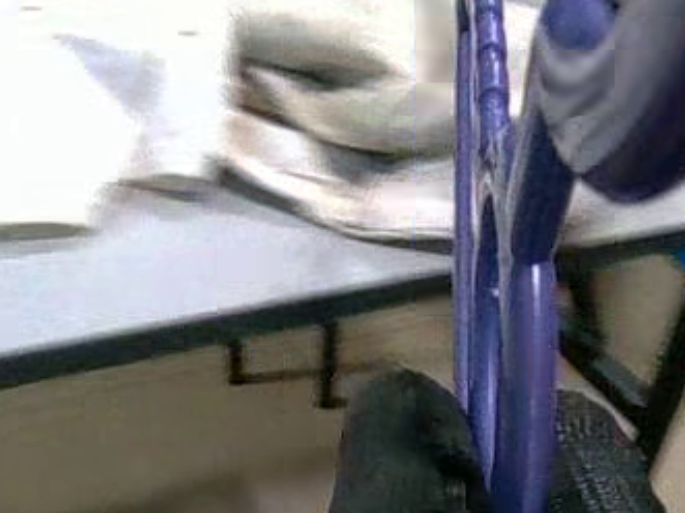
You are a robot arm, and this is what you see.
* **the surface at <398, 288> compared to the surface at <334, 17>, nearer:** the surface at <398, 288>
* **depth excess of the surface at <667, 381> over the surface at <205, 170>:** 25 centimetres
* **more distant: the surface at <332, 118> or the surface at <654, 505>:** the surface at <332, 118>
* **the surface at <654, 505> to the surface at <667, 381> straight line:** 62 centimetres
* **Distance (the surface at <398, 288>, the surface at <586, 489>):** 28 centimetres
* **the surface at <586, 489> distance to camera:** 6 centimetres
